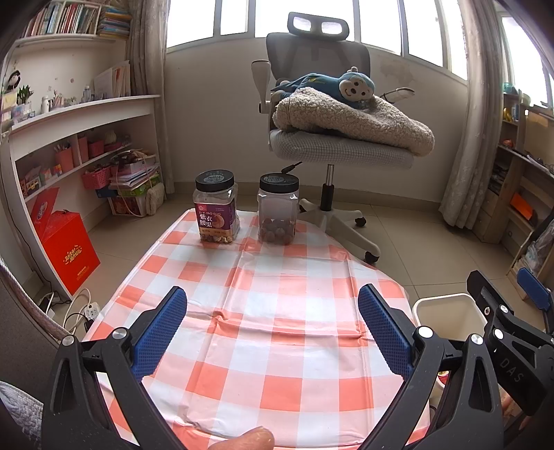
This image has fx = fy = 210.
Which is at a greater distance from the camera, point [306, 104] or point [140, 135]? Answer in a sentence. Between point [306, 104] and point [140, 135], the one lying at greater depth is point [140, 135].
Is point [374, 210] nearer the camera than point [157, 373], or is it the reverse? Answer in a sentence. Point [374, 210] and point [157, 373] differ in depth, and the closer of them is point [157, 373].
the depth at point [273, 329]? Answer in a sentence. Seen from the camera, point [273, 329] lies at a depth of 332 millimetres.
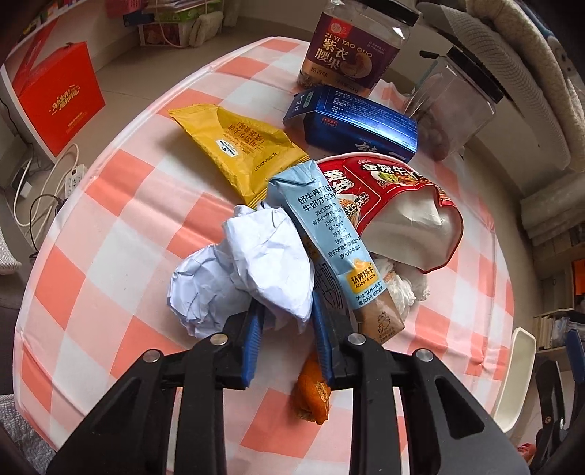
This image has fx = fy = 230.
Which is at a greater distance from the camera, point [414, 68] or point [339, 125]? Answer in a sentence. Between point [414, 68] and point [339, 125], the one lying at greater depth is point [414, 68].
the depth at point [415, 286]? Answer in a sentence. Seen from the camera, point [415, 286] lies at a depth of 165 millimetres.
